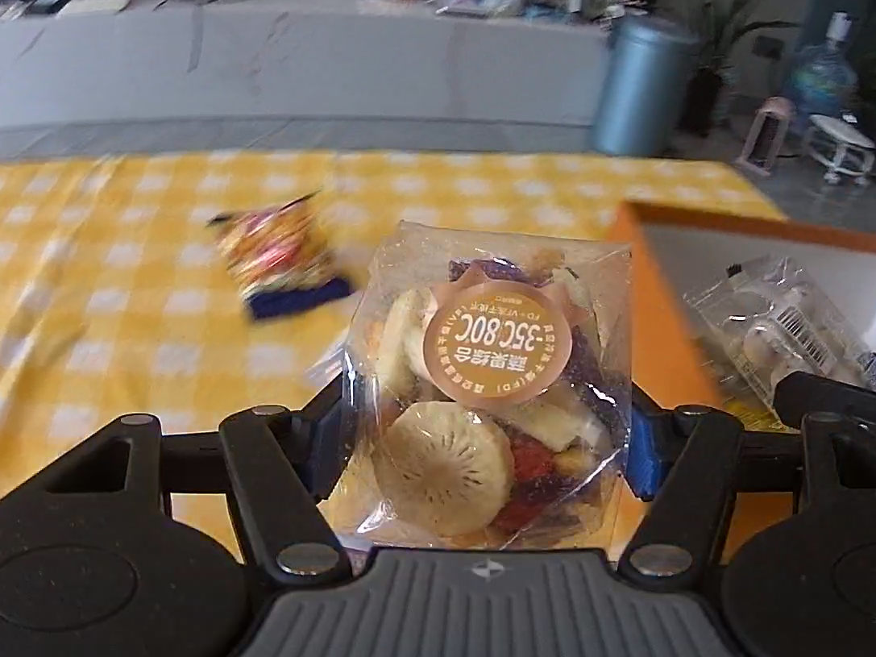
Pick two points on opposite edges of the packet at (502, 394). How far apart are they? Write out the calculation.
Physical size ≈ 6.2 cm
Edge pixels: (344, 379), (630, 407)
Apparent size = √((630 - 344)² + (407 - 379)²) = 287 px
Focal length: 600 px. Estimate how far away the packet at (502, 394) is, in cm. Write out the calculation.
Depth = focal length × physical size / apparent size = 600 × 6.2 / 287 = 13.0 cm
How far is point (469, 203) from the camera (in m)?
0.552
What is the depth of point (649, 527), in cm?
6.7
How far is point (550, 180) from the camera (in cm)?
61.6
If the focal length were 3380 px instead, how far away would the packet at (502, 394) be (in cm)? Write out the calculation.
Depth = focal length × physical size / apparent size = 3380 × 6.2 / 287 = 73.0 cm
